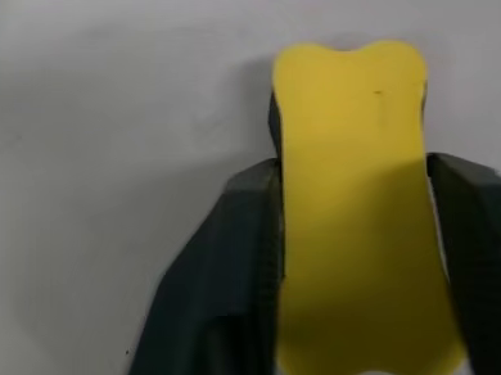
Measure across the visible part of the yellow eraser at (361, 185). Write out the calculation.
True size ≈ 6.0 cm
Edges: (355, 49), (371, 371)
Size in the image = sqrt((371 - 355)^2 + (371 - 49)^2) = 322 px
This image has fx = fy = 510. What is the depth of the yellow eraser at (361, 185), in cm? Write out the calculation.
Depth = focal length * true size / size in the image = 510 * 6.0 / 322 = 9.5 cm
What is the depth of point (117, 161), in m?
0.114
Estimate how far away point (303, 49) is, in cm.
10.4
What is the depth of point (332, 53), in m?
0.104
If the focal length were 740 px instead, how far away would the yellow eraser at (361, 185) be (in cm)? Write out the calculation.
Depth = focal length * true size / size in the image = 740 * 6.0 / 322 = 13.8 cm
